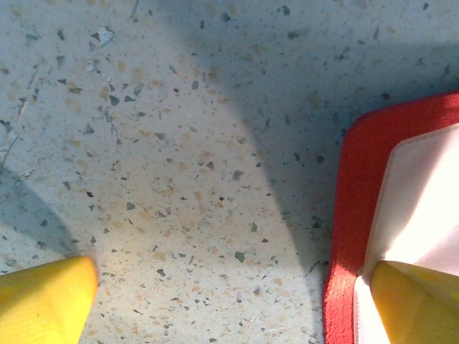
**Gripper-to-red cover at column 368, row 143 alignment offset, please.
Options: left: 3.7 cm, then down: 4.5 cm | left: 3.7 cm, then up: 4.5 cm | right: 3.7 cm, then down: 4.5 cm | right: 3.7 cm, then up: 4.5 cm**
right: 3.7 cm, then up: 4.5 cm

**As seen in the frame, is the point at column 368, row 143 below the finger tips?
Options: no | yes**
no

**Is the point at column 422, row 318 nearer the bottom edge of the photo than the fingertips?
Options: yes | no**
yes

